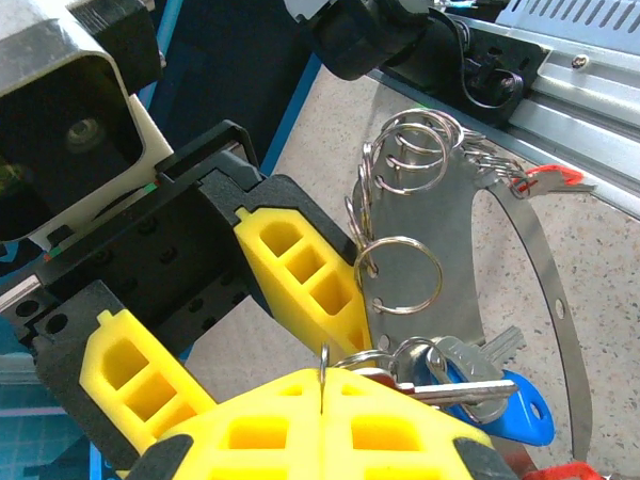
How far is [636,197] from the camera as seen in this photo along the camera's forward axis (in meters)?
0.263

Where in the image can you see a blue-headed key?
(514, 404)

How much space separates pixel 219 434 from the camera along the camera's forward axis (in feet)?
0.214

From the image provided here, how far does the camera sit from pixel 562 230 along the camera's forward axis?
29.6 cm

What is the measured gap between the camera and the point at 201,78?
627 mm

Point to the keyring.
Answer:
[438,283]

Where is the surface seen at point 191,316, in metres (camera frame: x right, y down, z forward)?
(-0.049, 0.029, 0.158)

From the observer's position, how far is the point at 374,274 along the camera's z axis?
0.118m

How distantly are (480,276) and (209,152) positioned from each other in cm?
26.6

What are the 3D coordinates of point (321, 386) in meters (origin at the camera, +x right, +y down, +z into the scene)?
(0.000, 0.029, 0.081)

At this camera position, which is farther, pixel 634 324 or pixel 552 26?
pixel 552 26

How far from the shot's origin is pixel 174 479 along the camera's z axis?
0.178 ft

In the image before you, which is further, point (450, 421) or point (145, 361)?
point (145, 361)

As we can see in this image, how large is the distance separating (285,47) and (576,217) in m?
0.515

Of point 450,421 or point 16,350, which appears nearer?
point 450,421

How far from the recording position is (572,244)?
0.289m

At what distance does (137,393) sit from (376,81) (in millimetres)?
478

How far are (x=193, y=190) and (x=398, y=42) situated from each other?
0.257m

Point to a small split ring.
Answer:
(323,362)

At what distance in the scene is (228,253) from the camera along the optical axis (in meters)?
0.152
